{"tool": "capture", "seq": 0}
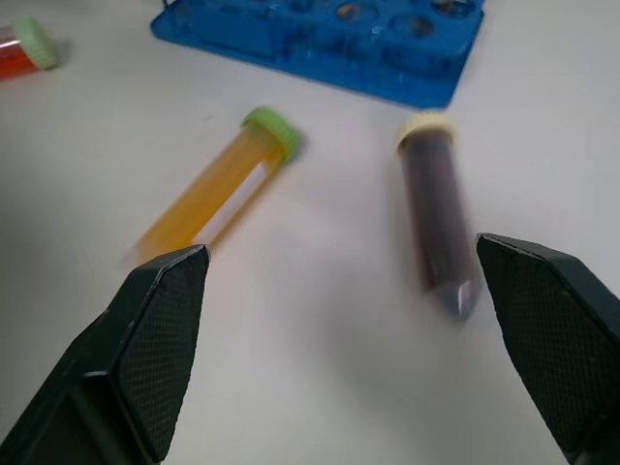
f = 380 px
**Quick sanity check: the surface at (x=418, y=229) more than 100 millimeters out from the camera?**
yes

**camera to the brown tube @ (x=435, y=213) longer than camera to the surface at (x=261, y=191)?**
no

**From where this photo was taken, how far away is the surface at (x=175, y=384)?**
approx. 74 millimeters

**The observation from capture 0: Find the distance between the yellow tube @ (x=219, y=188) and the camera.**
approx. 205 millimeters

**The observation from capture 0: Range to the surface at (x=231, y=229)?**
approx. 215 millimeters

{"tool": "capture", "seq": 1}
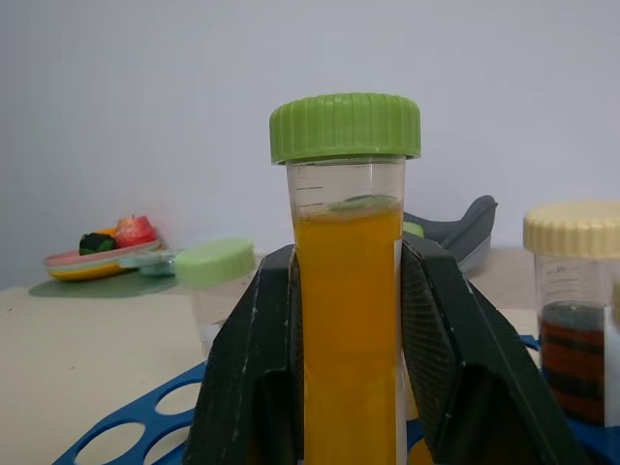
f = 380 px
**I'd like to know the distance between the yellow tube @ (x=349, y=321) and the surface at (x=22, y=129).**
approx. 1022 millimeters

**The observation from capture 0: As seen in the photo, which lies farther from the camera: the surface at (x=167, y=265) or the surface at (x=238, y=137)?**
the surface at (x=238, y=137)

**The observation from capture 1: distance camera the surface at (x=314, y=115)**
approx. 74 millimeters

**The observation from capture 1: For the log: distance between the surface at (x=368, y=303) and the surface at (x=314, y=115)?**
approx. 41 millimeters

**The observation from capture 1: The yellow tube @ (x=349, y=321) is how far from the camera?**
approx. 83 millimeters

